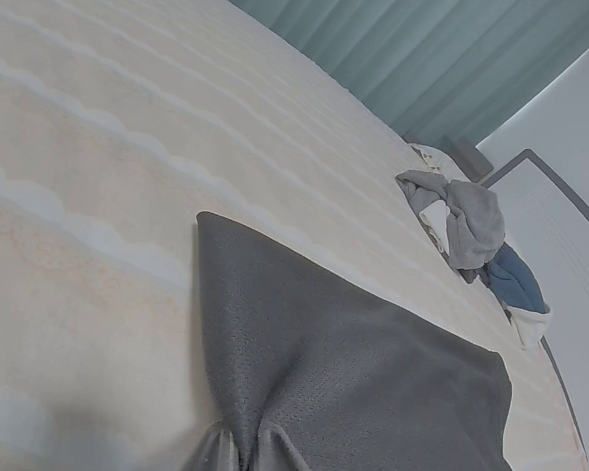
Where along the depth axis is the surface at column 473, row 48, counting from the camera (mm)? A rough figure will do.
1358
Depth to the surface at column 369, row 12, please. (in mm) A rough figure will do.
1254
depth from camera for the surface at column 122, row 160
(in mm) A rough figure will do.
145
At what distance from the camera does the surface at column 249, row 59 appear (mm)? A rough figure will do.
463
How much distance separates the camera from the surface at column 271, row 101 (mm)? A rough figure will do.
379
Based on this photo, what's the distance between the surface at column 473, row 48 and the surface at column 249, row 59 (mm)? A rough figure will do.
1475
